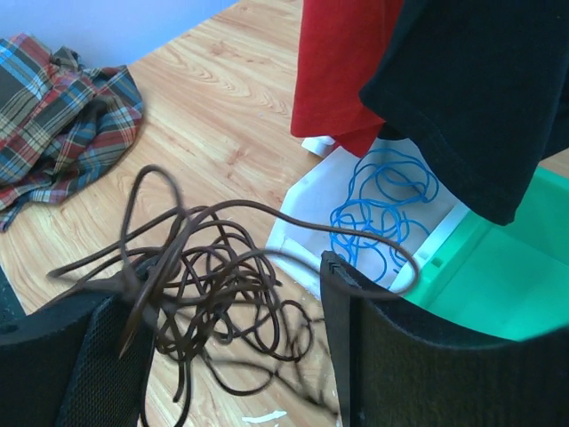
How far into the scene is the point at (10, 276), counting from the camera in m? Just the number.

0.396

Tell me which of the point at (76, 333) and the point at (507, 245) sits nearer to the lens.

point at (76, 333)

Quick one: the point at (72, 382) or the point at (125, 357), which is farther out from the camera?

point at (125, 357)

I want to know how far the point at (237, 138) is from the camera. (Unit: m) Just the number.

0.490

